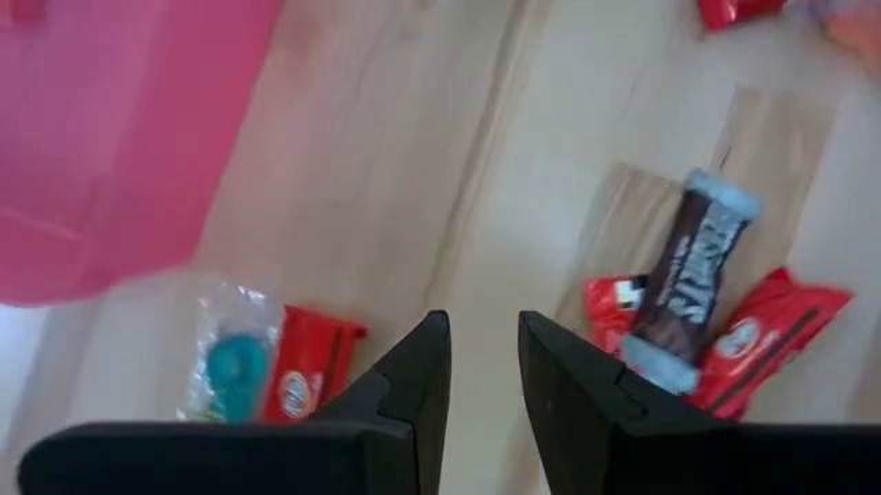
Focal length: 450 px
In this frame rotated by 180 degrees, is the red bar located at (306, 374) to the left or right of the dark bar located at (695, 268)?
right
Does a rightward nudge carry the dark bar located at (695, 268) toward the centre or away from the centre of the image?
away from the centre
